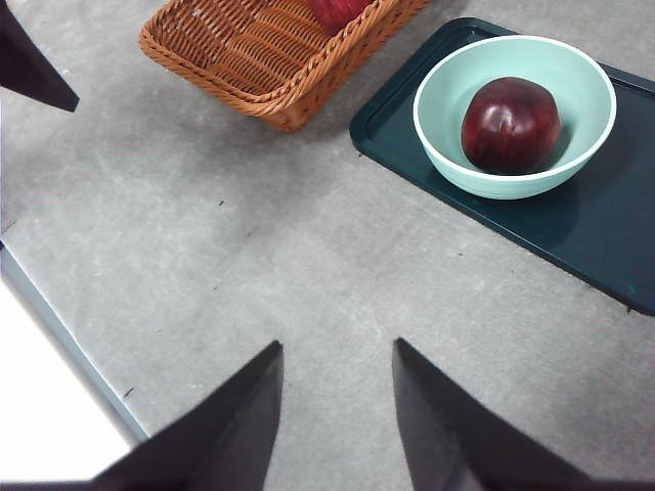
how should the end effector move to reach the wicker basket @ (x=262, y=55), relative to itself
Measure in mm.
=> Left 71 mm; up 80 mm; forward 380 mm
I'm aiming for the dark tray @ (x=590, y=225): left or right from here?
=> Right
Distance from the end of the fingers to the mint green bowl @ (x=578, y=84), please. Measure in mm.
=> 279 mm
Give me the depth of the dark tray. Measure in mm.
=> 304 mm
